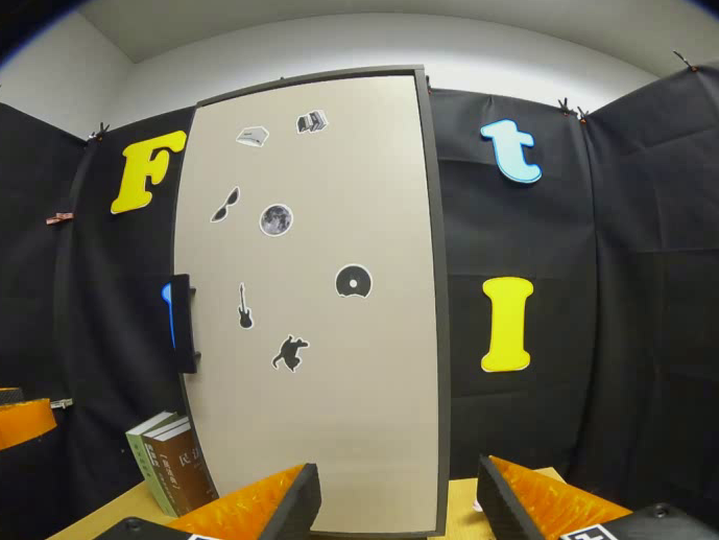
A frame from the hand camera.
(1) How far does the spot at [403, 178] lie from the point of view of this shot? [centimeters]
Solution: Approximately 42.6 cm.
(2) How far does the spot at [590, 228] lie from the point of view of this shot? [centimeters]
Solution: Approximately 103.3 cm.
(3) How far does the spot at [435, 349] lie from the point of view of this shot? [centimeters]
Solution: Approximately 40.4 cm.
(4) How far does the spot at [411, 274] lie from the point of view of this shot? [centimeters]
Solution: Approximately 41.5 cm.
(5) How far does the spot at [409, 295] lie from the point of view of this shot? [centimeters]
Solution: Approximately 41.3 cm.
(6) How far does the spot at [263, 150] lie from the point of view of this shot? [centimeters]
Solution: Approximately 45.4 cm.
